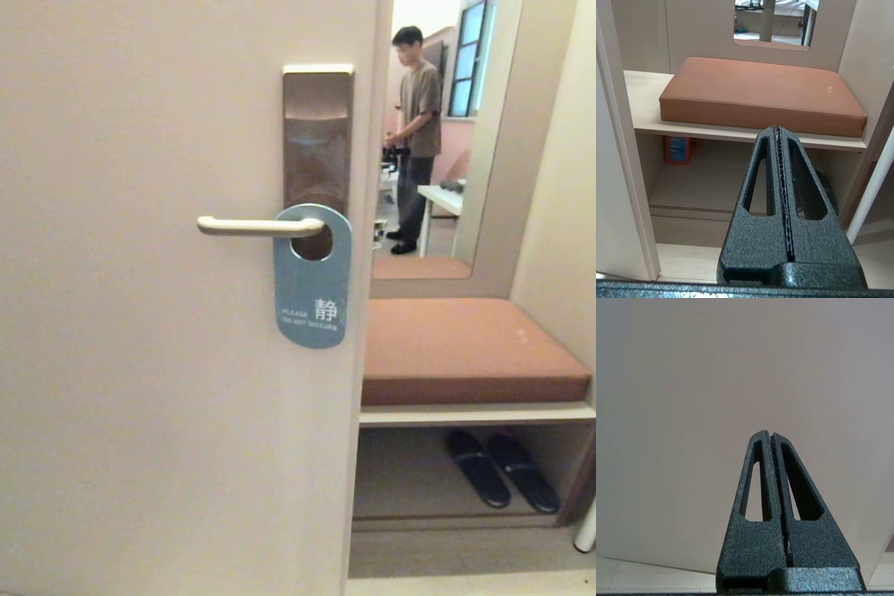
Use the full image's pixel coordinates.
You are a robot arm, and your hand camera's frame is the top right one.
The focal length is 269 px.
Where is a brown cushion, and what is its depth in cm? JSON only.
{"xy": [761, 93], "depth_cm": 94.4}
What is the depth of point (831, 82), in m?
1.11
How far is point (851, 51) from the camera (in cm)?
110.7
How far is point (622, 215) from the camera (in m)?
0.70
